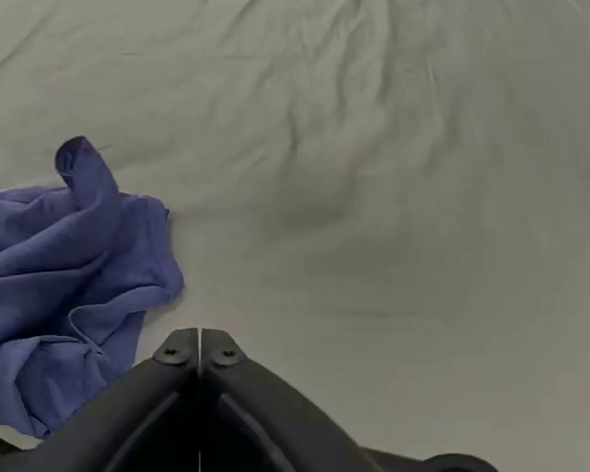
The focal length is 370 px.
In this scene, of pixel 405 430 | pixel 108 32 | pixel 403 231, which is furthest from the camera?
pixel 108 32

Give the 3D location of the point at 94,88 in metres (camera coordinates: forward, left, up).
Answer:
(0.332, 0.208, 0.154)

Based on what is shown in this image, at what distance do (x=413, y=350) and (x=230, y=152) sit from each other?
20.3 cm

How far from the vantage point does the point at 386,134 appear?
1.027 ft

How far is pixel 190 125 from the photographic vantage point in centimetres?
30.9

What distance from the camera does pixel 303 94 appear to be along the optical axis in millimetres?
331

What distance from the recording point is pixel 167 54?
0.357m

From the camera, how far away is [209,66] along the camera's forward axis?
34.8 cm

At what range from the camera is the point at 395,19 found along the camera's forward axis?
15.80 inches

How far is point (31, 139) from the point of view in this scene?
297mm

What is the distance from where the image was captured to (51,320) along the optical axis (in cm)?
20.6

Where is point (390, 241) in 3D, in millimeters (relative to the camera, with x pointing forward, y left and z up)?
(268, -69, -5)

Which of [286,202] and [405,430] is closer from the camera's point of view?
[405,430]

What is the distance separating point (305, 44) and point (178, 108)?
160 mm

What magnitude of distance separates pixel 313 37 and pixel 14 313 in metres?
0.386

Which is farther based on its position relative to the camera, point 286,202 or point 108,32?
point 108,32

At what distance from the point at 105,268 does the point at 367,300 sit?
0.591ft

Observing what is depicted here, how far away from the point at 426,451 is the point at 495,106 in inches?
12.12

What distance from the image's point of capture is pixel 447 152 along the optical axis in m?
0.307

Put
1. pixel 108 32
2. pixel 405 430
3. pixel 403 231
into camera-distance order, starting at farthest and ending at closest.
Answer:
pixel 108 32, pixel 403 231, pixel 405 430

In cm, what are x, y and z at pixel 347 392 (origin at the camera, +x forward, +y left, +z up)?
(22.3, -3.6, -9.6)

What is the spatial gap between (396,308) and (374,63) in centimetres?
24.8
